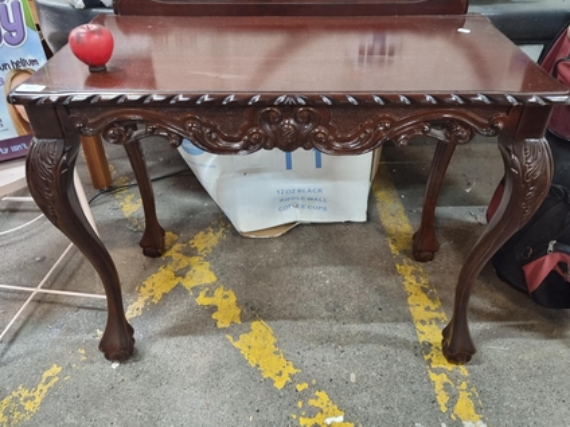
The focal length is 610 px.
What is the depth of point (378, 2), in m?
1.33
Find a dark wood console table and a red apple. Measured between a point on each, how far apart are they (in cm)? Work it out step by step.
Dark wood console table: pixel (296, 108), depth ≈ 104.0 cm
Red apple: pixel (92, 44), depth ≈ 104.7 cm
Gap across the image ≈ 36.7 cm
Depth gap = 104.7 - 104.0 = 0.7 cm
Straight-line distance = √(gap across the image² + depth gap²) = √(36.7² + 0.7²) = 36.7 cm
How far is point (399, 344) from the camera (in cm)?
137.6
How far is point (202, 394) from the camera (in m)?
1.28
